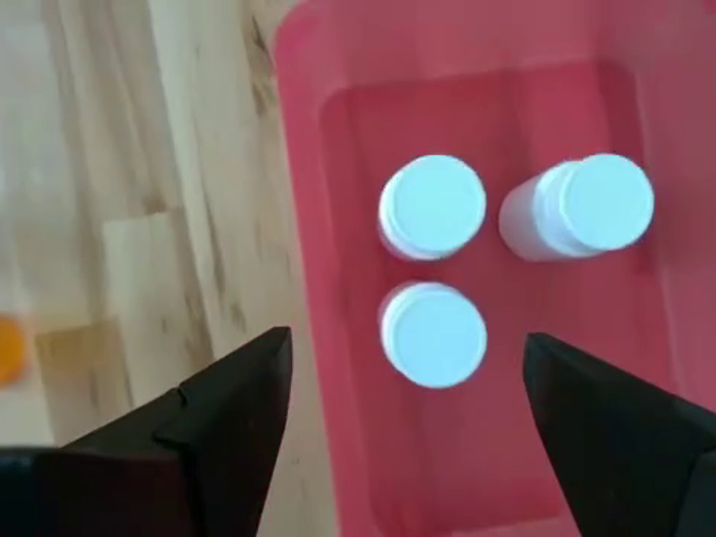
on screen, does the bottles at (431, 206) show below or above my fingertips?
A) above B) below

A

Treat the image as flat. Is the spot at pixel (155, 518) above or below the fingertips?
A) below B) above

A

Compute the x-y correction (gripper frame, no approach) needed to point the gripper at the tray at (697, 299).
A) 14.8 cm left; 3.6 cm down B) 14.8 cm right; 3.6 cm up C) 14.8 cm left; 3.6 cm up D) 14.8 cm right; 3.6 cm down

D

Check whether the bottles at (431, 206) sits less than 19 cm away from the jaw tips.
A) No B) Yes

B

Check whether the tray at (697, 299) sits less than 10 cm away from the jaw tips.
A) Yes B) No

B

